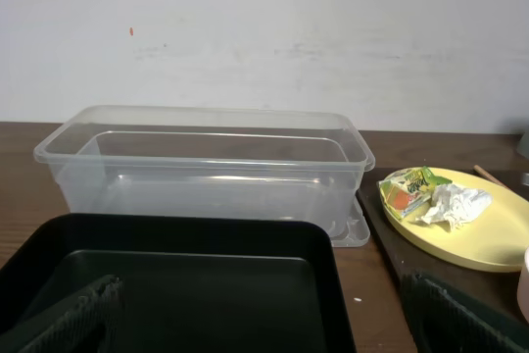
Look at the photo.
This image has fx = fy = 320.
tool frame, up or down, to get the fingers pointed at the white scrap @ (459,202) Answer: down
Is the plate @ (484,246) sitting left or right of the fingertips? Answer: right
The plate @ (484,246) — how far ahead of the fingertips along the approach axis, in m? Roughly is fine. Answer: 0.21m
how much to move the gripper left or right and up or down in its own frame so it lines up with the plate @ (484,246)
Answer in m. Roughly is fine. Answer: right by 0.25m, down by 0.15m
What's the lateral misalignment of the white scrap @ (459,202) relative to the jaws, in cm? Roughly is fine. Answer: right by 23cm
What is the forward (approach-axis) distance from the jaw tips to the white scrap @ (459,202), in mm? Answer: 248mm
